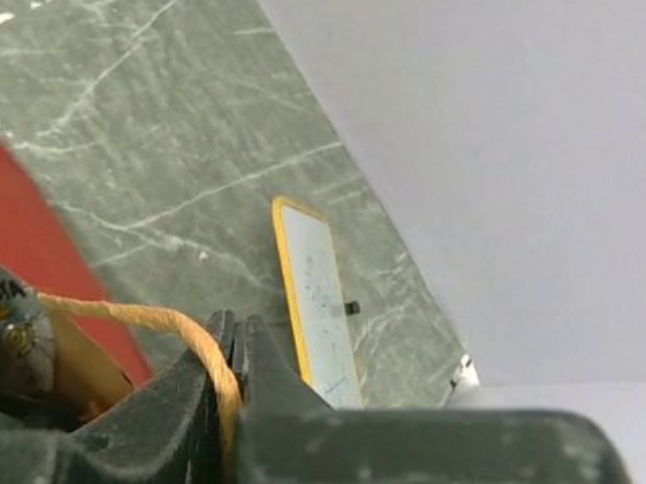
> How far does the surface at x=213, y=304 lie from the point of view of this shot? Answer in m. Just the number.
0.58
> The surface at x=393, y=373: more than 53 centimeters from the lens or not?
yes
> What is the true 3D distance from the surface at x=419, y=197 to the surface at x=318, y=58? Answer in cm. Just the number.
20
